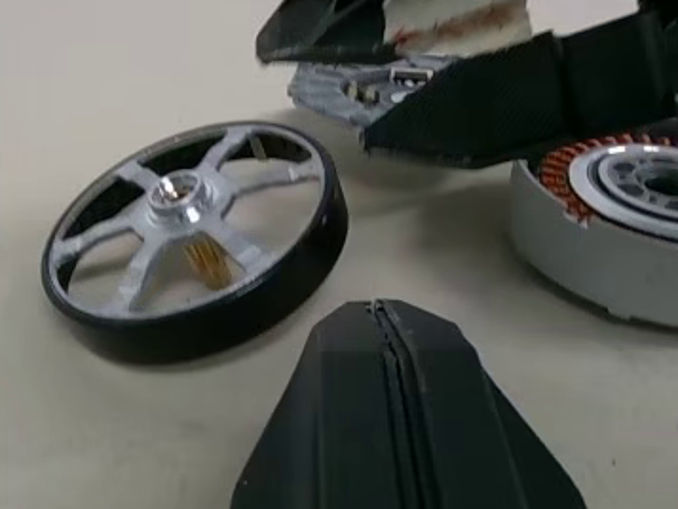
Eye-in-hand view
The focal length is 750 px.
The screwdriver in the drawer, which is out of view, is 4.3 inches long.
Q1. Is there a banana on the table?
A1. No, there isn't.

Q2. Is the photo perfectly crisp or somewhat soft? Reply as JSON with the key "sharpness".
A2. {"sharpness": "somewhat soft"}

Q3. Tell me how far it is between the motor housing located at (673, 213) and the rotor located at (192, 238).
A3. 0.13 m

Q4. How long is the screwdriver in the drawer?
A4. The screwdriver in the drawer is 4.3 inches long.

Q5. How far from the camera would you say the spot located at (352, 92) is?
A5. 0.25 m

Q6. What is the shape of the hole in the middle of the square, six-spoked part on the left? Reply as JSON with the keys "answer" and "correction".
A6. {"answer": "round", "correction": "The six-spoked part is round, not square."}

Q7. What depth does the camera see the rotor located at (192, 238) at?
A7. 0.18 m

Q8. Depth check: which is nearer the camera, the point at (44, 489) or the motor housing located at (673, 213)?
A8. the point at (44, 489)

